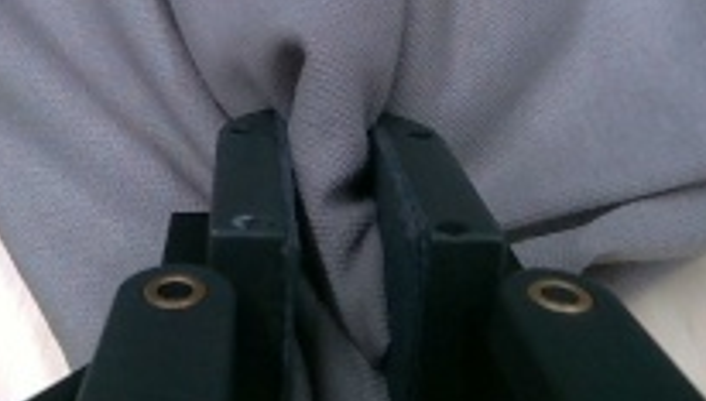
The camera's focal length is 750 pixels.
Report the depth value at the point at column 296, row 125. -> Depth: 3.9 inches.
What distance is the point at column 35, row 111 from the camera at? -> It's roughly 3.9 inches from the lens.
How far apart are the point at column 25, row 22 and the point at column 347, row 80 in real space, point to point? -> Roughly 2.0 inches in a straight line.
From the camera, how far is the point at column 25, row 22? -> Maybe 4.2 inches.
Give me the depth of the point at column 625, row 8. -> Roughly 4.5 inches from the viewpoint.
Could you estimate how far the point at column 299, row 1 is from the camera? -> Roughly 4.2 inches.
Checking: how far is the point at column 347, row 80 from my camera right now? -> Approximately 4.0 inches.
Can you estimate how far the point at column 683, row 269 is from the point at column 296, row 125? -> Best guess: 2.0 inches.
